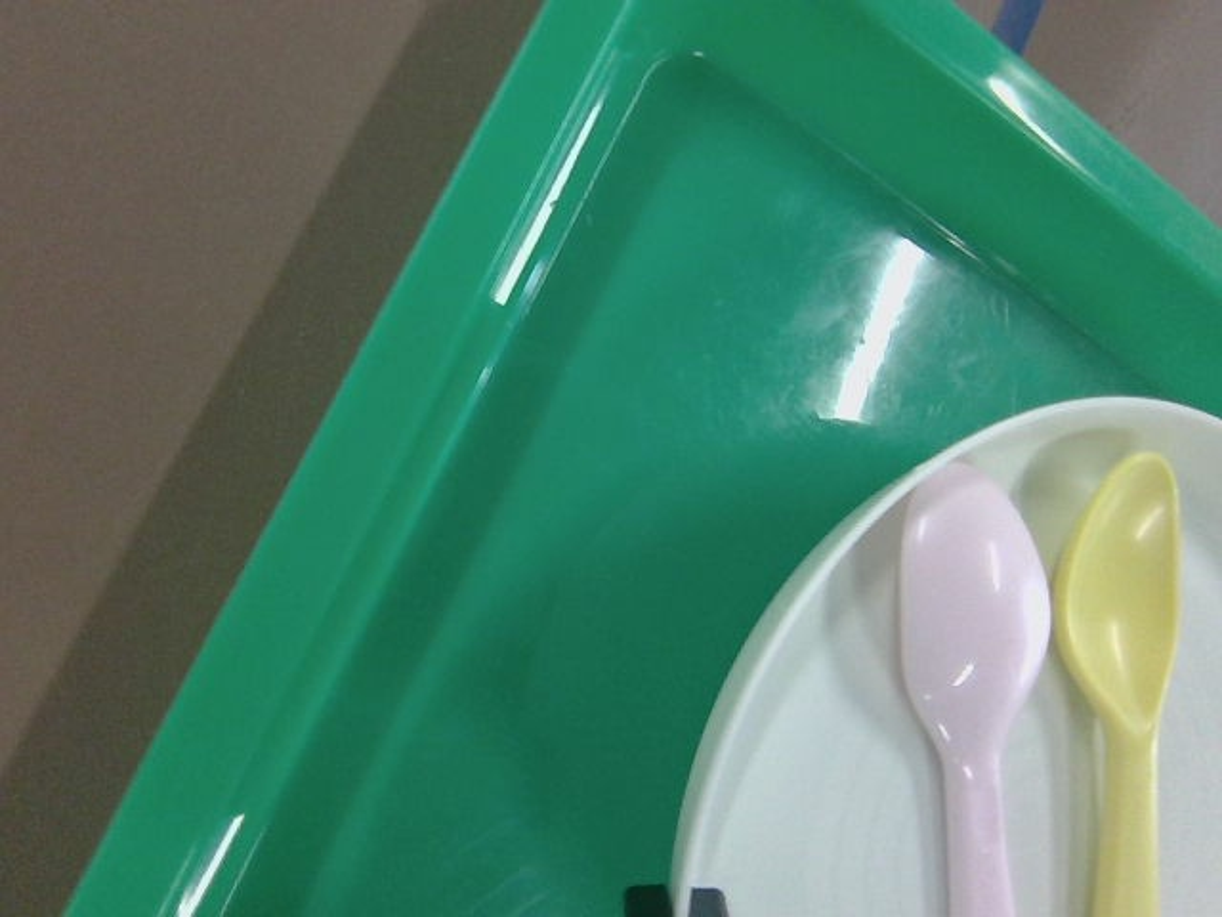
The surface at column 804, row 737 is 0.030 m above the tabletop.
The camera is 0.176 m above the tabletop.
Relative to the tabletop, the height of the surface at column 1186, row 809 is 0.033 m.
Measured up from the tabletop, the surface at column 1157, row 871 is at 0.035 m.
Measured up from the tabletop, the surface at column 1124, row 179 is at 0.032 m.
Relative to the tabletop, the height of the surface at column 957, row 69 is 0.031 m.
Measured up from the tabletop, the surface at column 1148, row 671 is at 0.037 m.
